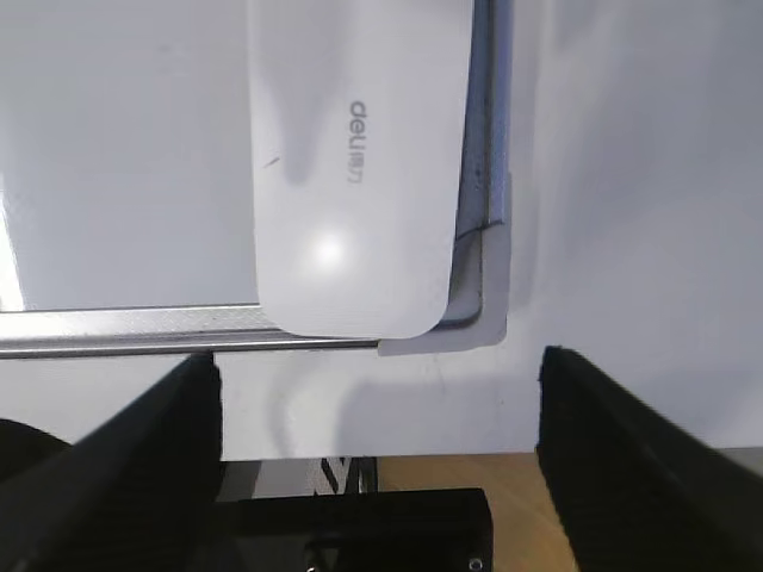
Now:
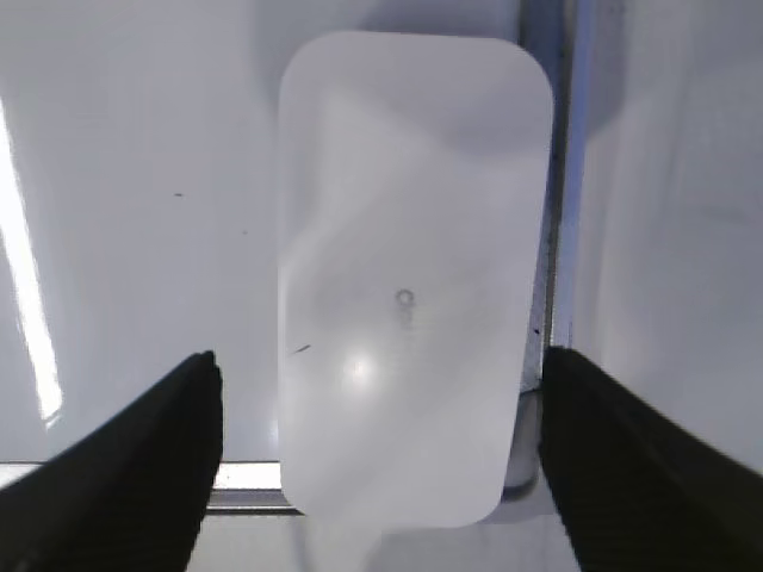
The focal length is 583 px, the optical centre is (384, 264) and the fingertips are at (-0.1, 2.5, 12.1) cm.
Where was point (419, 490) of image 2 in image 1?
[376, 299]
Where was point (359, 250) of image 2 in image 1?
[317, 66]
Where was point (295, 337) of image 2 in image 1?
[266, 150]
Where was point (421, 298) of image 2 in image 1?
[371, 111]
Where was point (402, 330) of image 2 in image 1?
[356, 142]
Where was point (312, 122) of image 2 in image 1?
out of view
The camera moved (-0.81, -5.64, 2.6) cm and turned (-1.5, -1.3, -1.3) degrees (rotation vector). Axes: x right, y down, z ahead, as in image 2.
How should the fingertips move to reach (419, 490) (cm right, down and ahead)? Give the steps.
In image 1: (376, 299)
Lens distortion: small
With the camera's turn undone = (376, 299) rotated by (1.5, 1.3, 1.3) degrees = (389, 284)
Shift in y = 284 − 490 = -206 px
Pixels from centre = 284 − 264 = 20 px
Depth = (focal length × move down − pixels from centre × move ahead) / shift = (583 × (-5.64) − 20 × 2.6) / (-206) = (-3288.12 − 52) / (-206) = -3340.12 / (-206) = 16.2 cm
Right of the camera = (x − centre x) × depth / focal length = (419 − 384) × 16.2 / 583 = 1.0 cm
Down from the camera = (y − centre y) × depth / focal length = (490 − 264) × 16.2 / 583 = 6.3 cm
Offset = (right, down, depth) − fingertips = (1.0, 6.3, 16.2) − (-0.1, 2.5, 12.1) = (1.1, 3.8, 4.1) cm
Is that point where the fingertips would close? no
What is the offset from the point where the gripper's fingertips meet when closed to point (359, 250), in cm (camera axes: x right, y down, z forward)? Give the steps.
In image 1: (317, 66)
Lens distortion: small
With the camera's turn undone = (317, 66) rotated by (1.5, 1.3, 1.3) degrees = (335, 48)
Shift in y = 48 − 250 = -202 px
Pixels from centre = 48 − 264 = -216 px
Depth = (focal length × move down − pixels from centre × move ahead) / shift = (583 × (-5.64) − (-216) × 2.6) / (-202) = (-3288.12 − (-561.6)) / (-202) = -2726.52 / (-202) = 13.5 cm
Right of the camera = (x − centre x) × depth / focal length = (359 − 384) × 13.5 / 583 = -0.6 cm
Down from the camera = (y − centre y) × depth / focal length = (250 − 264) × 13.5 / 583 = -0.3 cm
Offset = (right, down, depth) − fingertips = (-0.6, -0.3, 13.5) − (-0.1, 2.5, 12.1) = (-0.5, -2.8, 1.4) cm
Is that point where the fingertips would close? no
